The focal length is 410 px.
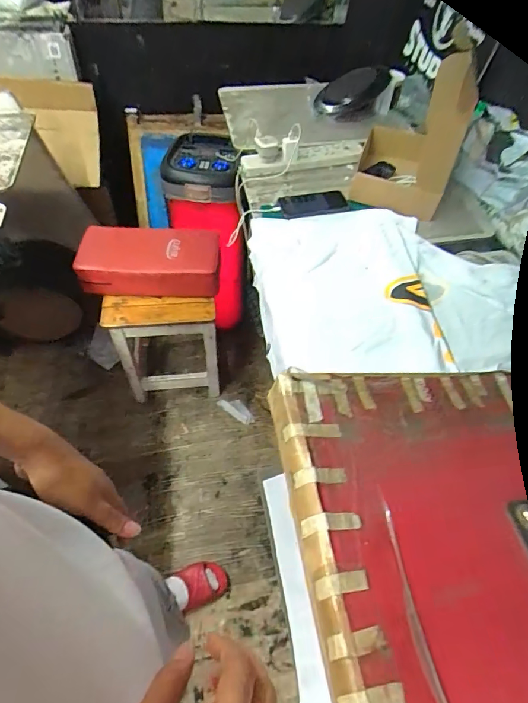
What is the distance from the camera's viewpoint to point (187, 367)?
164.6 cm

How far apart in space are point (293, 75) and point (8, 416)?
1467mm

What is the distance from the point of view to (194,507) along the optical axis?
133.0 cm

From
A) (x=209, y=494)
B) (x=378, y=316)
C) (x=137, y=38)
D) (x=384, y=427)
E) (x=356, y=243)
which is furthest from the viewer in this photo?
(x=137, y=38)

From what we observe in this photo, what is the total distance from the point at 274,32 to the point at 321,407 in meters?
1.421

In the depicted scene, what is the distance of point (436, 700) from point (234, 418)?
129.9cm

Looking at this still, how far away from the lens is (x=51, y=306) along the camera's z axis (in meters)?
1.561

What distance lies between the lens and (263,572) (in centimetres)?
121.4

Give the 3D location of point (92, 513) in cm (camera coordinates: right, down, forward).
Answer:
(-16.6, 15.7, 39.6)

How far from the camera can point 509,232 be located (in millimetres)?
921

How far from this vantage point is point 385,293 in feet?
2.649

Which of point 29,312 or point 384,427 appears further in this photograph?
point 29,312

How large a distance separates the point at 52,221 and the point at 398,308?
129.4cm

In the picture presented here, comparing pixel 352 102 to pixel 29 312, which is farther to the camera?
pixel 29 312

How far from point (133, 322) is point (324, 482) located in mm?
994

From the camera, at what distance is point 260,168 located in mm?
1052

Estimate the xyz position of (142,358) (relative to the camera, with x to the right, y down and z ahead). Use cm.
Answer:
(-48.7, 2.7, 164.4)

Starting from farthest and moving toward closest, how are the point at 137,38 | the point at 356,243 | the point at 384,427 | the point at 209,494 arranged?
the point at 137,38
the point at 209,494
the point at 356,243
the point at 384,427

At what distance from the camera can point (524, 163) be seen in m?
0.893

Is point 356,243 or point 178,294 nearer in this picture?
point 356,243

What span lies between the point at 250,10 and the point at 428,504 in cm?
227.0

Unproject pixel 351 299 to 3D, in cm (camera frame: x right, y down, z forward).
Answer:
(17.4, -10.3, 81.5)

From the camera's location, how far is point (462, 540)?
0.315 m
